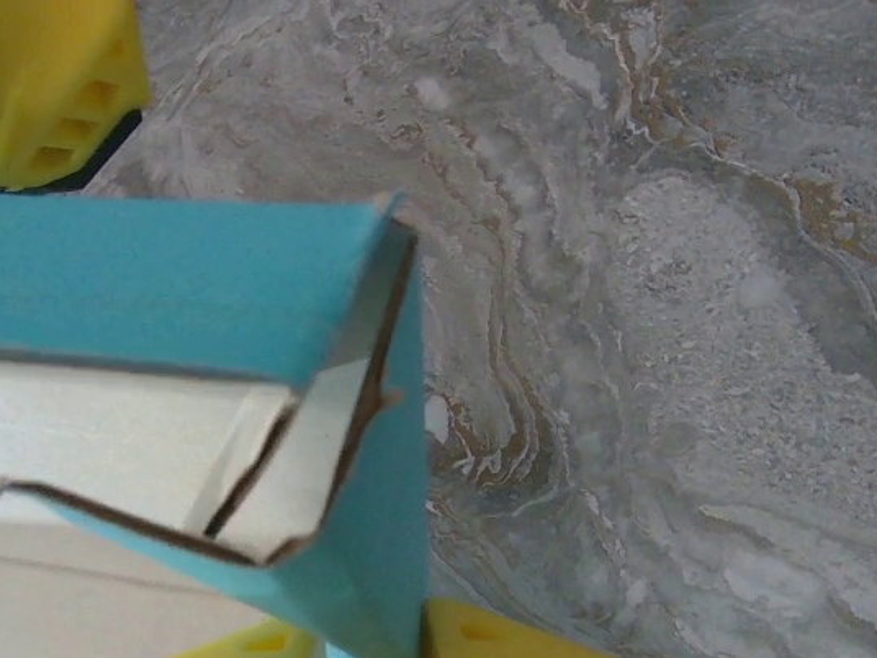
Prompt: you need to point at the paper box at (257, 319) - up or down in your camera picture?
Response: Up

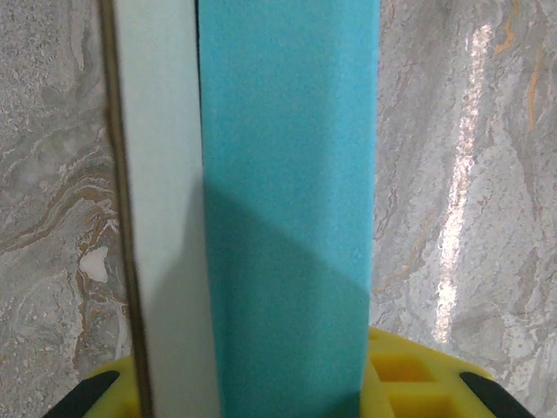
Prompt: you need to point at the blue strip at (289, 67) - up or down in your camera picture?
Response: Up

